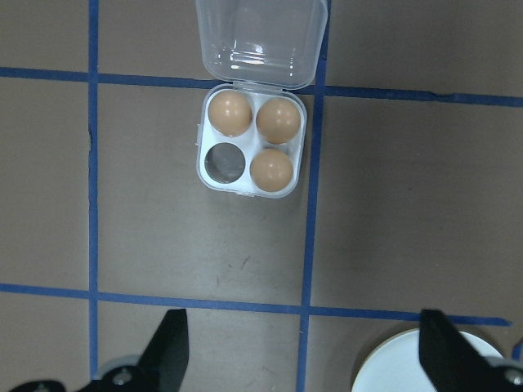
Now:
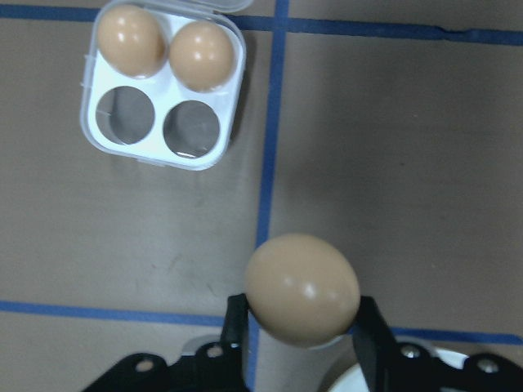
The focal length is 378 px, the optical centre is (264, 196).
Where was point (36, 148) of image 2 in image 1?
[154, 186]
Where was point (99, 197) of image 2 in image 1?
[198, 221]
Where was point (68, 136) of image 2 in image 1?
[177, 178]
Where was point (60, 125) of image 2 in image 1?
[172, 170]
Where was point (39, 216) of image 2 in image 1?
[153, 236]
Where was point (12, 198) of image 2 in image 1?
[134, 222]
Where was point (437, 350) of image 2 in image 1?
hidden
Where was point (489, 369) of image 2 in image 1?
on the gripper
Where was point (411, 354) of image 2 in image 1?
on the gripper
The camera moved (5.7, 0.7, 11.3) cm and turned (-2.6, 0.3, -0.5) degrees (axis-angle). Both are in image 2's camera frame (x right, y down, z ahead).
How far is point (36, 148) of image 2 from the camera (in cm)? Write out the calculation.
In image 1: (154, 186)
Lens distortion: small
With the camera's turn undone = (154, 186) rotated by (2.6, -0.3, 0.5) degrees = (152, 168)
Parallax in x = 152 − 36 = 116 px
Pixels from centre = 152 − 264 = -112 px
Depth = (focal length × move right − pixels from centre × move ahead) ÷ parallax = (378 × 5.7 − (-112) × 11.3) ÷ 116 = (2154.6 − (-1265.6)) ÷ 116 = 3420.2 ÷ 116 = 29.5 cm
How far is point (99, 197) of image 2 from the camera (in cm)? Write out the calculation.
In image 1: (198, 221)
Lens distortion: small
With the camera's turn undone = (198, 221) rotated by (2.6, -0.3, 0.5) degrees = (196, 203)
Parallax in x = 196 − 99 = 97 px
Pixels from centre = 196 − 264 = -68 px
Depth = (focal length × move right − pixels from centre × move ahead) ÷ parallax = (378 × 5.7 − (-68) × 11.3) ÷ 97 = (2154.6 − (-768.4)) ÷ 97 = 2923 ÷ 97 = 30.1 cm
